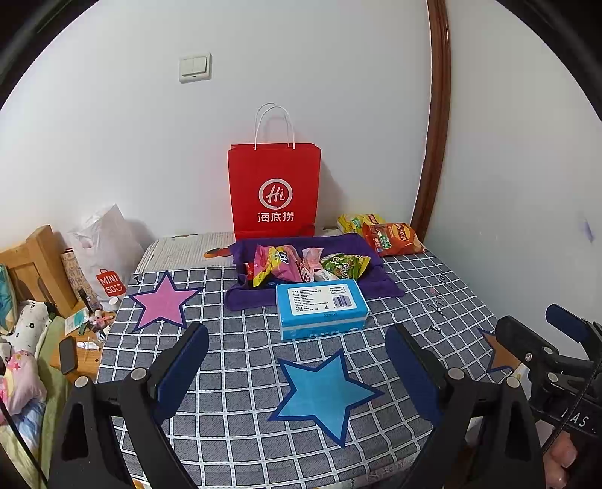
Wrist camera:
The breadth of the blue box near (314,308) is about 9.8 centimeters.
From the viewpoint of this photo, the red paper bag near (274,179) is 53.4 centimeters away.
The photo places the blue star near (323,394) at a depth of 30.2 centimeters.
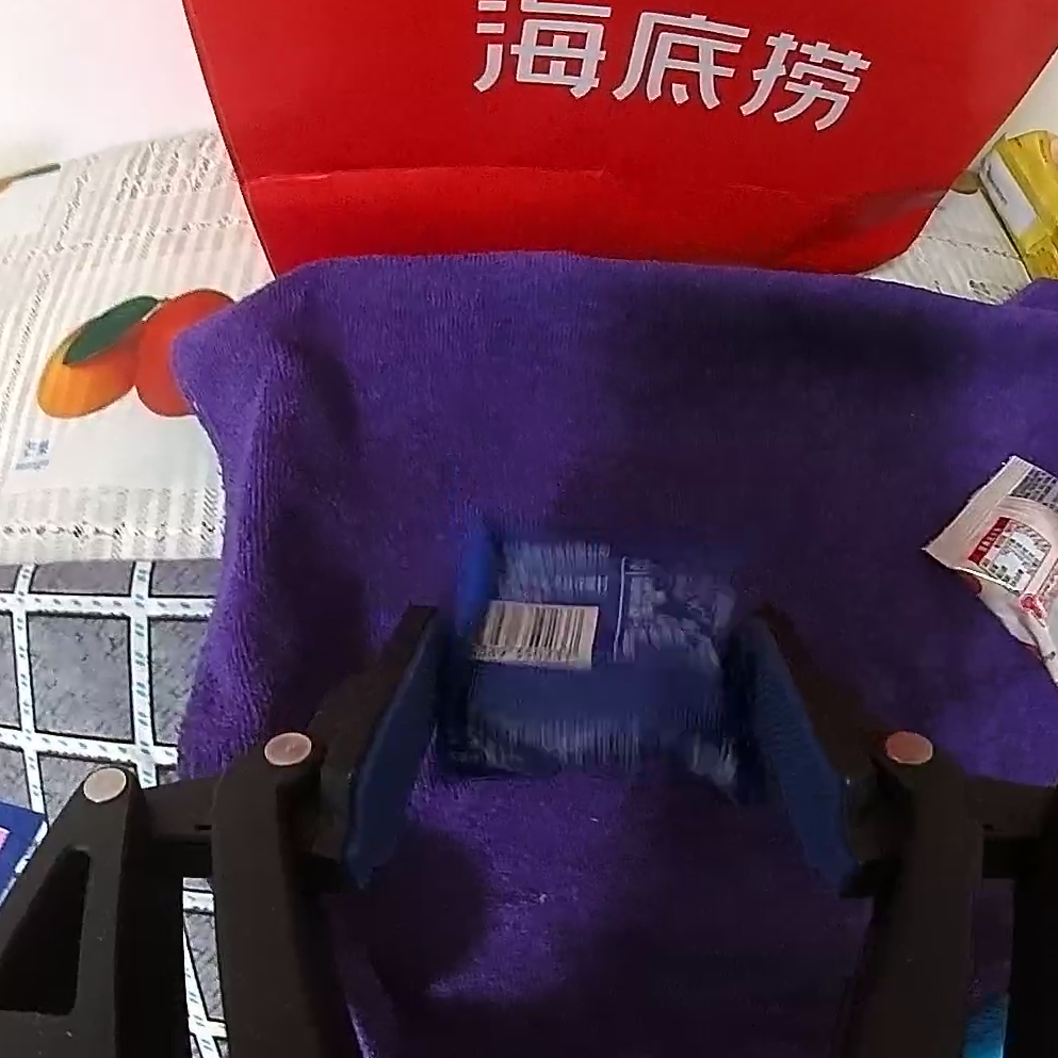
The breadth of the small dark blue snack packet near (587,654) is about 4.6 centimeters.
From the viewpoint of this photo, the purple towel near (575,933) is 12.5 centimeters away.
The photo places the small dark blue snack packet near (587,654) at a depth of 10.6 centimeters.
